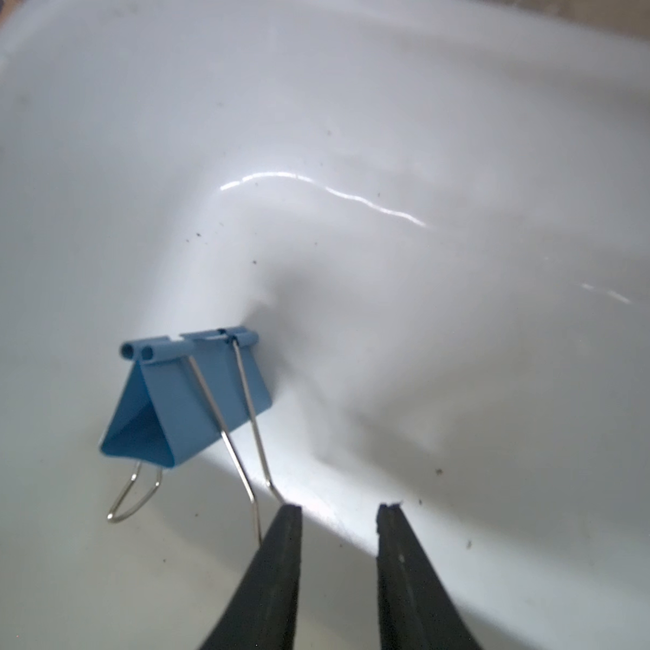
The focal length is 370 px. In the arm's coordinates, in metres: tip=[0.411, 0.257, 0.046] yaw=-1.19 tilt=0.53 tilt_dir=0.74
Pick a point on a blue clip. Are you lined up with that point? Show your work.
Blue clip: at (162, 429)
Spot straight below the gripper: (357, 488)
Gap right in the picture ≈ -0.038 m
Gap up in the picture ≈ 0.027 m
Picture right, in the arm's axes = (cos(yaw), sin(yaw)) = (cos(-1.19), sin(-1.19)) = (0.372, -0.928)
Picture up, in the arm's axes = (-sin(yaw), cos(yaw)) = (0.928, 0.372)
Move = gap right × picture right + gap up × picture up = -0.038 × (0.372, -0.928) + 0.027 × (0.928, 0.372) = (0.011, 0.045) m
Target = tip + move = (0.411, 0.257) + (0.011, 0.045) = (0.422, 0.302) m
Distance to move = √(0.011² + 0.045²) = 0.046 m
Lined up (within 0.02 m)? 0.046 ≥ 0.02, so no
